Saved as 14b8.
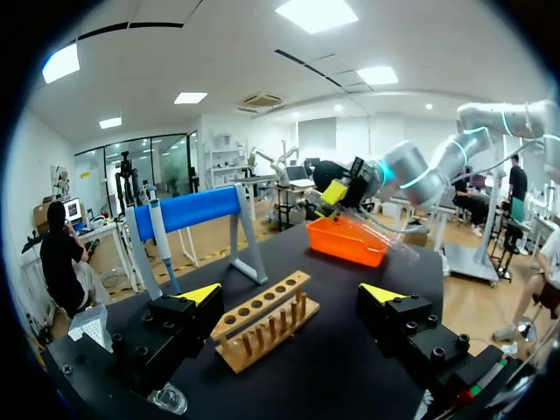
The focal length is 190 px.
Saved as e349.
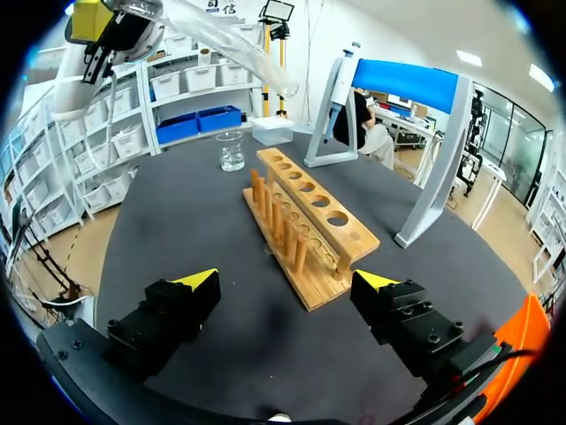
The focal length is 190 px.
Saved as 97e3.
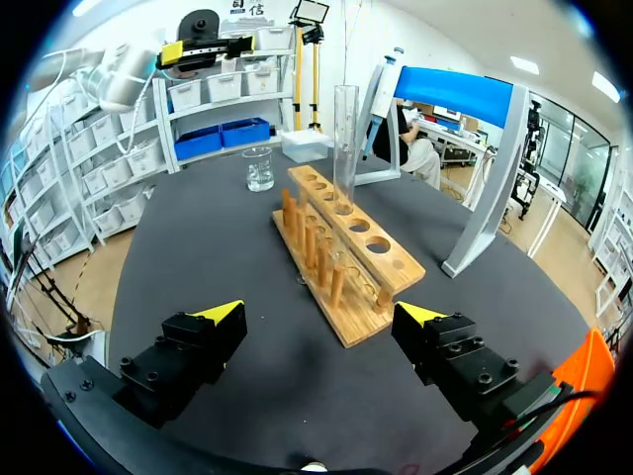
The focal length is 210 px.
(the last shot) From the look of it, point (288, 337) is 0.2 metres from the camera.
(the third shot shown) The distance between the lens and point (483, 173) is 1.3 metres.
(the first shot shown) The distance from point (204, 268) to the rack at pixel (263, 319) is 0.3 metres.
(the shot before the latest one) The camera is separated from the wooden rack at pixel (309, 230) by 0.3 metres.
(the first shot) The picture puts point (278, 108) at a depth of 4.3 metres.
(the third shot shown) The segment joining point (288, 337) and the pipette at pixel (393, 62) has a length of 0.4 metres.
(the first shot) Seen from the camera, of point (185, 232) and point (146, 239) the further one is point (185, 232).
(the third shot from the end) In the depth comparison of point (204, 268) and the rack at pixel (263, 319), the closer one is the rack at pixel (263, 319).
